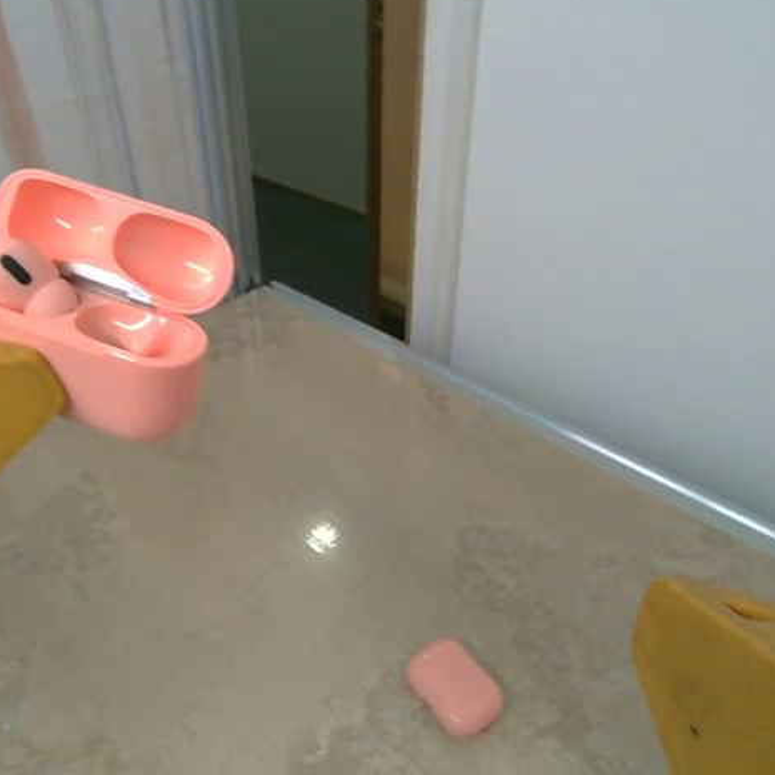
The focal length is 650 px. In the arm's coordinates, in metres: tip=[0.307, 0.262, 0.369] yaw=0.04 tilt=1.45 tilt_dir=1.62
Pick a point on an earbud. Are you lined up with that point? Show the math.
Earbud: pixel (20, 279)
Where the gripper would land if lowered straight down: below the picture
Gap right in the picture ≈ -0.063 m
Gap up in the picture ≈ 0.073 m
Picture right, in the arm's axes = (cos(yaw), sin(yaw)) = (cos(0.04), sin(0.04)) = (0.999, 0.040)
Picture up, in the arm's axes = (-sin(yaw), cos(yaw)) = (-0.040, 0.999)
Move = gap right × picture right + gap up × picture up = -0.063 × (0.999, 0.040) + 0.073 × (-0.040, 0.999) = (-0.066, 0.070) m
New position = tip + move = (0.307, 0.262) + (-0.066, 0.070) = (0.241, 0.332) m
Length of the move = √((-0.066)² + 0.070²) = 0.096 m
Lined up (within 0.02 m)? 0.096 ≥ 0.02, so no
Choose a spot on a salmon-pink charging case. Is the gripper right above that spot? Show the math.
Salmon-pink charging case: pixel (127, 357)
Where the gripper would land if lowered straight down: below the picture
Gap right in the picture ≈ -0.038 m
Gap up in the picture ≈ 0.057 m
Picture right, in the arm's axes = (cos(yaw), sin(yaw)) = (cos(0.04), sin(0.04)) = (0.999, 0.040)
Picture up, in the arm's axes = (-sin(yaw), cos(yaw)) = (-0.040, 0.999)
Move = gap right × picture right + gap up × picture up = -0.038 × (0.999, 0.040) + 0.057 × (-0.040, 0.999) = (-0.040, 0.055) m
New position = tip + move = (0.307, 0.262) + (-0.040, 0.055) = (0.267, 0.317) m
Length of the move = √((-0.040)² + 0.055²) = 0.068 m
Lined up (within 0.02 m)? 0.068 ≥ 0.02, so no
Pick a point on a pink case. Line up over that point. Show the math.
Pink case: pixel (460, 692)
Where the gripper would land if lowered straight down: below the picture
Gap right in the picture ≈ 0.075 m
Gap up in the picture ≈ 0.177 m
Picture right, in the arm's axes = (cos(yaw), sin(yaw)) = (cos(0.04), sin(0.04)) = (0.999, 0.040)
Picture up, in the arm's axes = (-sin(yaw), cos(yaw)) = (-0.040, 0.999)
Move = gap right × picture right + gap up × picture up = 0.075 × (0.999, 0.040) + 0.177 × (-0.040, 0.999) = (0.068, 0.180) m
New position = tip + move = (0.307, 0.262) + (0.068, 0.180) = (0.375, 0.442) m
Length of the move = √(0.068² + 0.180²) = 0.192 m
Already lined up (within 0.02 m)? 0.192 ≥ 0.02, so no
